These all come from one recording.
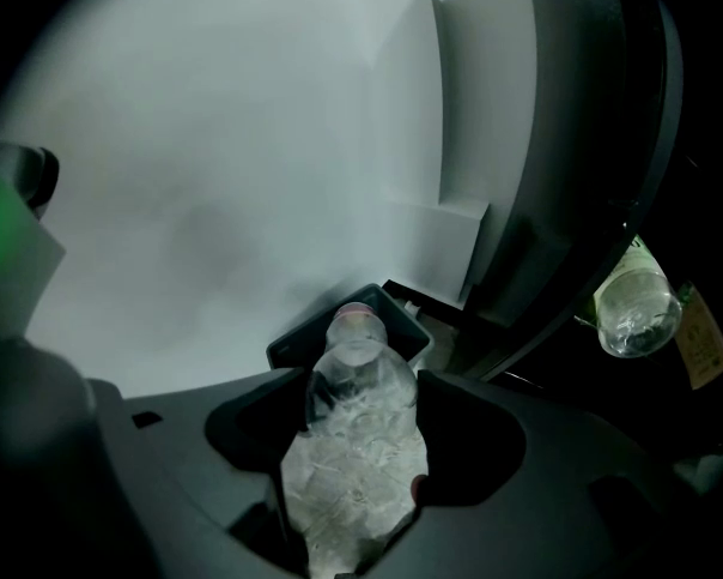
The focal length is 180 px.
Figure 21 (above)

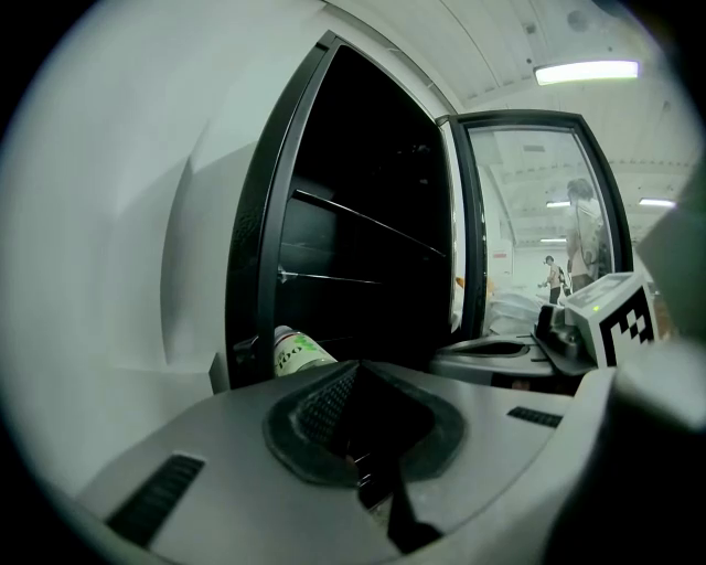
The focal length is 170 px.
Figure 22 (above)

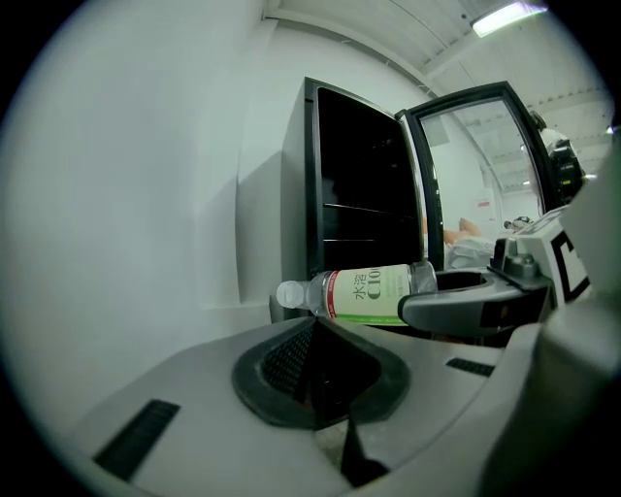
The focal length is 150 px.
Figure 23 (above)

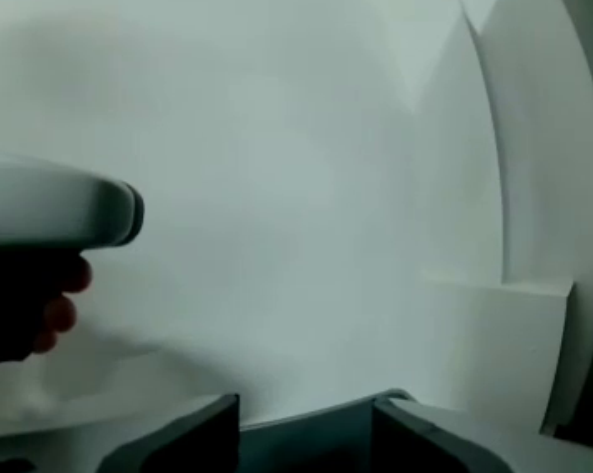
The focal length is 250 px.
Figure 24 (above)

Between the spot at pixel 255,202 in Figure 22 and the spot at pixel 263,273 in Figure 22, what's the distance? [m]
0.052
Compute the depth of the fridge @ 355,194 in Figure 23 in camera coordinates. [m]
0.595
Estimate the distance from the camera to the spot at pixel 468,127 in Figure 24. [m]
0.360
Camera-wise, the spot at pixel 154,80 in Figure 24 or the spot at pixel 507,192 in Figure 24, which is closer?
spot at pixel 154,80 in Figure 24
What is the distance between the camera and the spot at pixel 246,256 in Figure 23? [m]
0.562
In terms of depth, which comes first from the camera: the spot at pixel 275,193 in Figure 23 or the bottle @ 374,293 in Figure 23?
bottle @ 374,293 in Figure 23
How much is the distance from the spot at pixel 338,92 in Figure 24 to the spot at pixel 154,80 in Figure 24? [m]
0.259
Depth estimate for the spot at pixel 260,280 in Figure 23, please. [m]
0.578
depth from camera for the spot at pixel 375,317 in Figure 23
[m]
0.130
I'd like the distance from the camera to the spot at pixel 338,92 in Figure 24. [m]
0.374
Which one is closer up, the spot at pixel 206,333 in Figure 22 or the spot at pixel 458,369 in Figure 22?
spot at pixel 458,369 in Figure 22
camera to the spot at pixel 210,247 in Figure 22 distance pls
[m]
0.338
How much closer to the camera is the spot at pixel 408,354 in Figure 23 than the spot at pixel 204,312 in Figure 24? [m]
0.215
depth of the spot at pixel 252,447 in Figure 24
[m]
0.231
